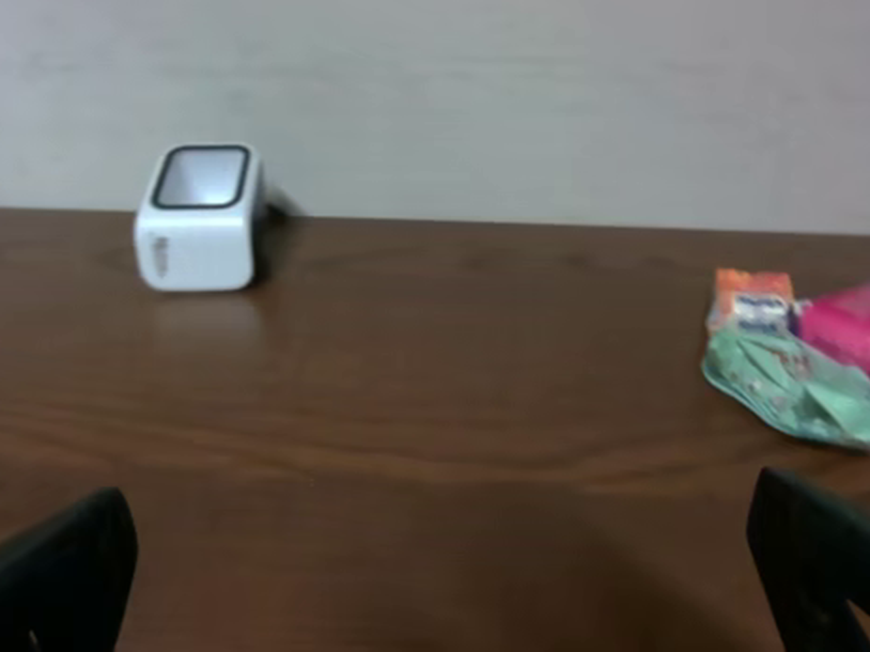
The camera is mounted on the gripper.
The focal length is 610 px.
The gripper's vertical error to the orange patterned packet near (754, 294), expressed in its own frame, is 9.7 centimeters down.
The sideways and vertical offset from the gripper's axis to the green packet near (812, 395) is 20.5 centimeters to the right and 10.5 centimeters down.
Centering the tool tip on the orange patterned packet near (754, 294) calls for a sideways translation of 22.9 centimeters to the right.
